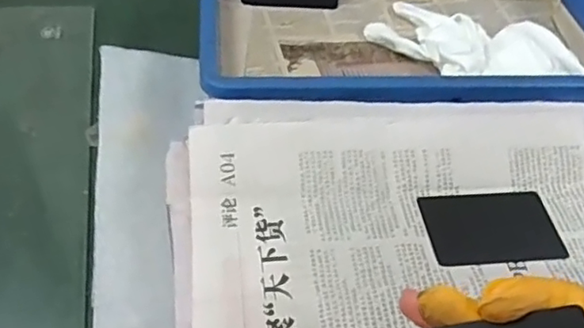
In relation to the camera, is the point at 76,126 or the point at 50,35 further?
the point at 50,35

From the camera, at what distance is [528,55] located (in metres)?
0.505

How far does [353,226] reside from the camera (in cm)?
37.3

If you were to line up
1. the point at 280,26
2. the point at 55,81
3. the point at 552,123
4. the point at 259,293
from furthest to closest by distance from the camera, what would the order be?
the point at 280,26 → the point at 55,81 → the point at 552,123 → the point at 259,293

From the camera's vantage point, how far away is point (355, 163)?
0.394 meters

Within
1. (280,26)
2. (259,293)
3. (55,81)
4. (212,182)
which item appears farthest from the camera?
(280,26)

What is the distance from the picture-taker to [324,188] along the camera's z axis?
386 mm

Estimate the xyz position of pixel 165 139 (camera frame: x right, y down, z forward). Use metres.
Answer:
(-0.095, -0.017, 0.439)

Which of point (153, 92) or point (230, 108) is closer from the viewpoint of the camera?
point (230, 108)

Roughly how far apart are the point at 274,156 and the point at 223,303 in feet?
0.344

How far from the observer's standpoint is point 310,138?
1.294ft

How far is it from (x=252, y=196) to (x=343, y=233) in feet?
0.205

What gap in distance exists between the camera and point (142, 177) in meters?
0.420

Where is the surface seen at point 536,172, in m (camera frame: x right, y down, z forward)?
(0.167, 0.007, 0.411)

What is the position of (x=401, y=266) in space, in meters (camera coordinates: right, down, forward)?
(0.065, 0.062, 0.355)

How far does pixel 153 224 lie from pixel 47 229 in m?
0.070

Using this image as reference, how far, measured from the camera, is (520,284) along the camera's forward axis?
21.6 cm

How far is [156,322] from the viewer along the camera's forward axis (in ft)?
1.189

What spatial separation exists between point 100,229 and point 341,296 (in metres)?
0.171

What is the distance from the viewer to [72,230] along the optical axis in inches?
15.60

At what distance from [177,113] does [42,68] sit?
0.130 metres

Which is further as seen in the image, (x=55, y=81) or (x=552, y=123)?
(x=55, y=81)

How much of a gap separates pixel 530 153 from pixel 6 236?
1.173 feet
